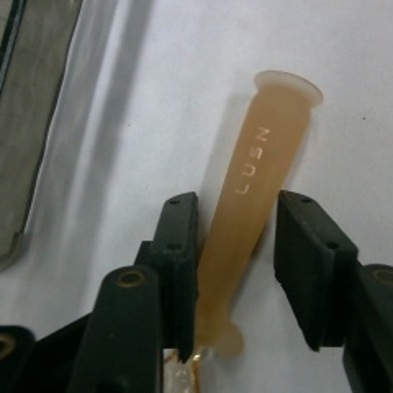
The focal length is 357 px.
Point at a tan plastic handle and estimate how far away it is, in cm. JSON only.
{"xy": [254, 197], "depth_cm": 9.7}
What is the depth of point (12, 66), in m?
0.088
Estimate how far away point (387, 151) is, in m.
0.115
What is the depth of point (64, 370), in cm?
6.1
